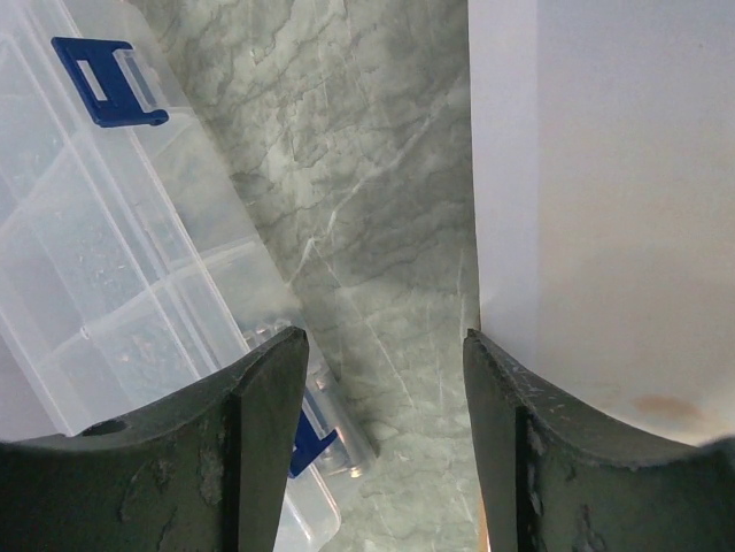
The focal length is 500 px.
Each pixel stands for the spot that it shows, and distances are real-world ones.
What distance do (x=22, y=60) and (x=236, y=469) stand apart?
15.3 cm

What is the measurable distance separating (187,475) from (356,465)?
0.120 m

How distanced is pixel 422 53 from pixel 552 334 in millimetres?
85

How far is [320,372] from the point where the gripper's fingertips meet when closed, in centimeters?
4.7

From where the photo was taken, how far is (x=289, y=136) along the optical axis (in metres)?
0.167

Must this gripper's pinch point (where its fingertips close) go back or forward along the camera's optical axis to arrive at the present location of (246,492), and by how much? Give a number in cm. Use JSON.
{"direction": "back", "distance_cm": 5.4}

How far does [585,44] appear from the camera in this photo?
10.9 cm

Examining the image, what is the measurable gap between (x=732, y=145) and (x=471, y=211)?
6.3 cm

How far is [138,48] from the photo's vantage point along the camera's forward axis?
17.4 centimetres

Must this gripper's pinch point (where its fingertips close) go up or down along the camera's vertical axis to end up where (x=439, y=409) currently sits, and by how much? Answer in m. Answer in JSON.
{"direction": "down", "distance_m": 0.028}

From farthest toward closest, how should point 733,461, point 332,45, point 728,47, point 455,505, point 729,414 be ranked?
point 455,505 > point 332,45 > point 729,414 > point 728,47 > point 733,461

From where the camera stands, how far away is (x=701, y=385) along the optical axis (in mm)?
117

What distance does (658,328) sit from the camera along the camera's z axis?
11.9 centimetres

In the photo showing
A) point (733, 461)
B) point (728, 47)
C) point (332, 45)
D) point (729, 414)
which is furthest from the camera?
point (332, 45)

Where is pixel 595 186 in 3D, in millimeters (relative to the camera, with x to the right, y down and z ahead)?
(56, -22, 117)

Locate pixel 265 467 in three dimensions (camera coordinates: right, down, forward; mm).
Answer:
(-22, 41, 108)

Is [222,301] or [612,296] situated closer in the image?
[612,296]

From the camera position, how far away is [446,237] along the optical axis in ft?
0.481

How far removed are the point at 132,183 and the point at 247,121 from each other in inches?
1.71

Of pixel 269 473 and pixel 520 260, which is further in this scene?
pixel 520 260

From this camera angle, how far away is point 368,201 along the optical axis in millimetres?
158

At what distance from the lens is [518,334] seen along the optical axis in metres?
0.139

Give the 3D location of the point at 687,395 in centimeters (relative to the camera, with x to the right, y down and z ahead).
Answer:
(8.2, 3.0, 12.0)

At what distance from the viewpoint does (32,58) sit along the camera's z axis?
161 millimetres

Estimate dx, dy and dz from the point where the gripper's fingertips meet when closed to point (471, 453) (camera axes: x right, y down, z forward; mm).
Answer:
(30, 43, 18)

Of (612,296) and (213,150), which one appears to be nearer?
(612,296)

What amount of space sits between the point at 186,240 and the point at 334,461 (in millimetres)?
90
